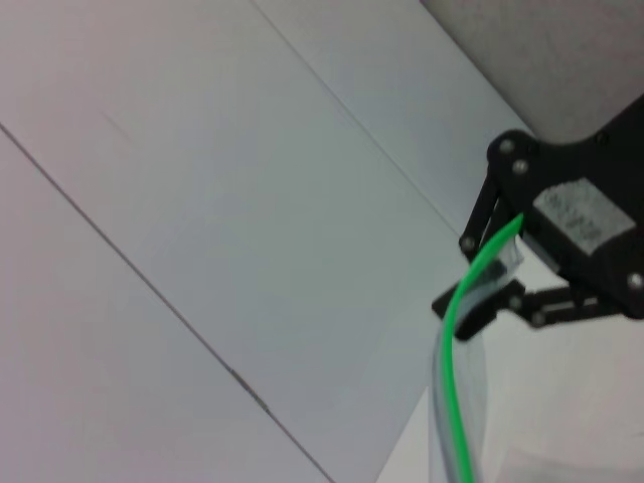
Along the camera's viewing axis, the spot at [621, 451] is 57.3 centimetres out.
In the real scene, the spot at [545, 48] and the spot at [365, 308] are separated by 47.2 centimetres, point to point.
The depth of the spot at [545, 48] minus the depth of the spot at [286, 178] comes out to 23.0 centimetres.
